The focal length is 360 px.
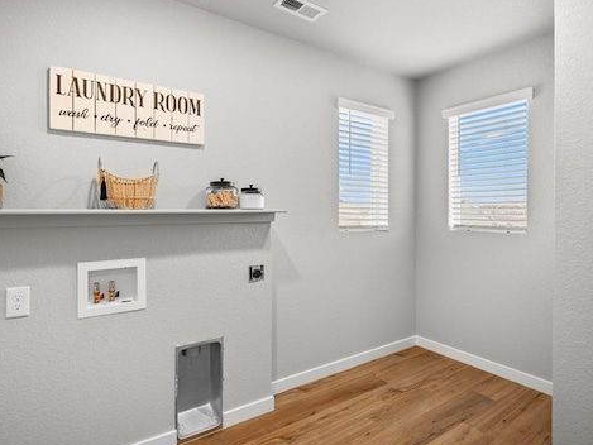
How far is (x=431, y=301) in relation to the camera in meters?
3.50

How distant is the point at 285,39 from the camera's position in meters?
2.63

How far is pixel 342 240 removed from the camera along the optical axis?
303 centimetres

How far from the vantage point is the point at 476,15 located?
2376mm

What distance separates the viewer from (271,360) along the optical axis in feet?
8.09

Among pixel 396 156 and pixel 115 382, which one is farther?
pixel 396 156

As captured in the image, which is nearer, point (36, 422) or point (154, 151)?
point (36, 422)

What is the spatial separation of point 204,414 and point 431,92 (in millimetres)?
3302

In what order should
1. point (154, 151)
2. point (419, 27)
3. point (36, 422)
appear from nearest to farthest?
point (36, 422) → point (154, 151) → point (419, 27)

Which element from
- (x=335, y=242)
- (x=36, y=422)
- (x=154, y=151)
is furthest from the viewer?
(x=335, y=242)

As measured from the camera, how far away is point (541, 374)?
109 inches

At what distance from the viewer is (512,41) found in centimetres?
274

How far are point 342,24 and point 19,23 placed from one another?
6.23 feet

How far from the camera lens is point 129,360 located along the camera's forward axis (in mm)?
1866

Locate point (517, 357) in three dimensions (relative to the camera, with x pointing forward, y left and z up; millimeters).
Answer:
(2903, -1725, -1052)

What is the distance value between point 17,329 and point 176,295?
74 centimetres

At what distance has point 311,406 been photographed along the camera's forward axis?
2496 millimetres

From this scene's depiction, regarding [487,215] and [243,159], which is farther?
[487,215]

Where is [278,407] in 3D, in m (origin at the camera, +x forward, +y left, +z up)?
(2.46, 0.13, -1.27)

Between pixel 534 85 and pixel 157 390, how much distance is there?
3.30 meters

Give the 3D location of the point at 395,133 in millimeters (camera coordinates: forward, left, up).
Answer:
(3410, -928, 849)

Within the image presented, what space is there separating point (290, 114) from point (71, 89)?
1.43 metres

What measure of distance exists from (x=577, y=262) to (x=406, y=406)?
4.70ft
